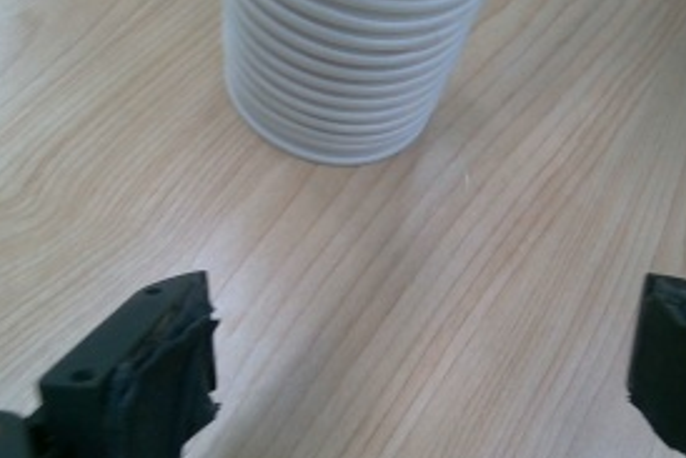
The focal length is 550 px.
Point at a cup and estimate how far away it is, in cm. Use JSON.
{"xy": [339, 61], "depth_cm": 13.5}
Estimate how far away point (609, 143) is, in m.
0.203
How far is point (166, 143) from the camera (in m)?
0.165
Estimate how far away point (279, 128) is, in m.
0.164
